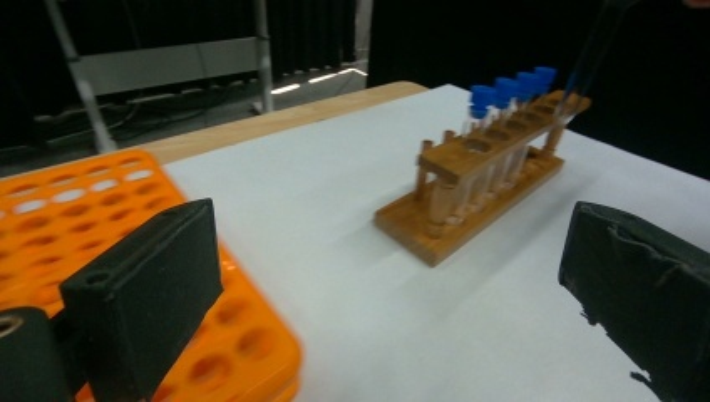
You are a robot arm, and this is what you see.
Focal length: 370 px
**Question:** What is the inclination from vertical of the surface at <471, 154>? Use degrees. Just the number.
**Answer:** 83

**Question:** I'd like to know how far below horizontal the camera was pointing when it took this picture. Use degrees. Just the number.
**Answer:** 37

